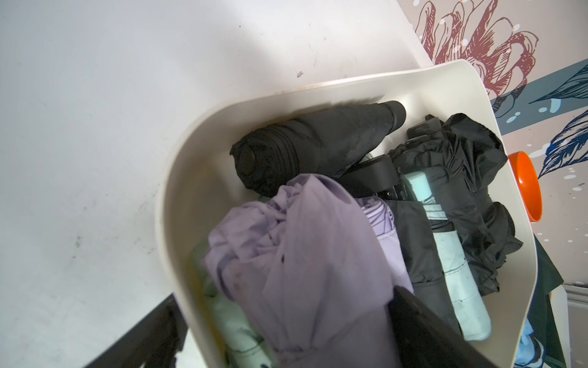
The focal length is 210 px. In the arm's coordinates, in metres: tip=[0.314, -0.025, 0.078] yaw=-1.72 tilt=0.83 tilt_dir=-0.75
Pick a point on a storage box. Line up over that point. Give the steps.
Storage box: at (444, 90)
Spot straight below the gripper: (290, 296)
Gap right in the image ≈ 0.246 m
Gap up in the image ≈ 0.190 m
Image right, in the arm's axes = (cos(yaw), sin(yaw)) = (cos(-1.72), sin(-1.72)) = (-0.149, -0.989)
Image up, in the arm's axes = (-sin(yaw), cos(yaw)) = (0.989, -0.149)
Move = gap right * image right + gap up * image up = 0.246 * (-0.149, -0.989) + 0.190 * (0.989, -0.149) = (0.151, -0.272) m
Goal = tip + move = (0.314, -0.025) + (0.151, -0.272) = (0.465, -0.297) m
Length of the move = sqrt(0.151^2 + (-0.272)^2) = 0.311 m
Lined up already (within 0.02 m)? 0.311 >= 0.02, so no
